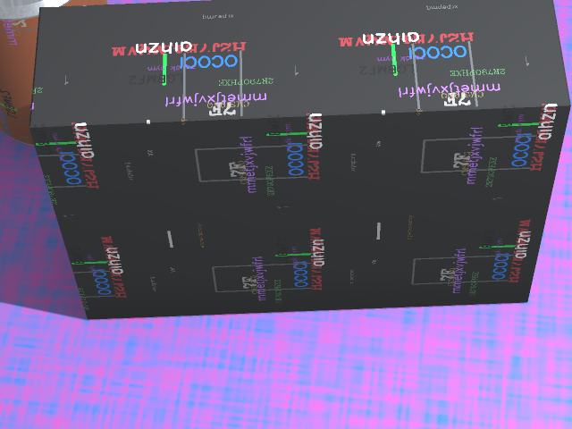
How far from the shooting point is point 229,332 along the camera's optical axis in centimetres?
69.5

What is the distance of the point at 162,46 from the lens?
588mm

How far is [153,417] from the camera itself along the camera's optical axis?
672 millimetres

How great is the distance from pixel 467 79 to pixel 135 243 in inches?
6.69

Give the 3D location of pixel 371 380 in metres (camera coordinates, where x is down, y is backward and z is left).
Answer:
(0.078, -0.679, -0.040)

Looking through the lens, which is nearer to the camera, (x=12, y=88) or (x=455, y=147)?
(x=455, y=147)

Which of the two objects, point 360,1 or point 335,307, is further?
point 335,307

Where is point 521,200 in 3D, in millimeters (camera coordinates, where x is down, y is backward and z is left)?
(-6, -623, -102)

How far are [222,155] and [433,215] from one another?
0.103 metres

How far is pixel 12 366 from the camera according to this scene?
689mm

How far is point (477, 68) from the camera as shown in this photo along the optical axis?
57.7cm

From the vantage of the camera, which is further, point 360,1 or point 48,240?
point 48,240

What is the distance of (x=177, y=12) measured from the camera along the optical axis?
59.8 centimetres

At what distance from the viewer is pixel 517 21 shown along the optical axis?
23.21 inches

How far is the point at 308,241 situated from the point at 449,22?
0.121 m

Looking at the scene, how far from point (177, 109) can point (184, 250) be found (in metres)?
0.098

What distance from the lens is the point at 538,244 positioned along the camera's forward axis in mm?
653
